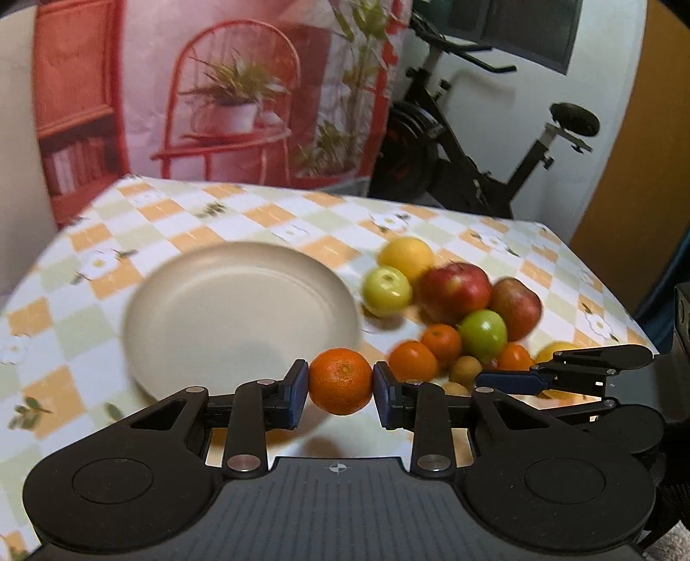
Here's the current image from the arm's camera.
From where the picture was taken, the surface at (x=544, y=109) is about 1.036 m away.
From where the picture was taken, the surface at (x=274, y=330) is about 0.266 m away.
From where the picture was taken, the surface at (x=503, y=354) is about 0.255 m away.
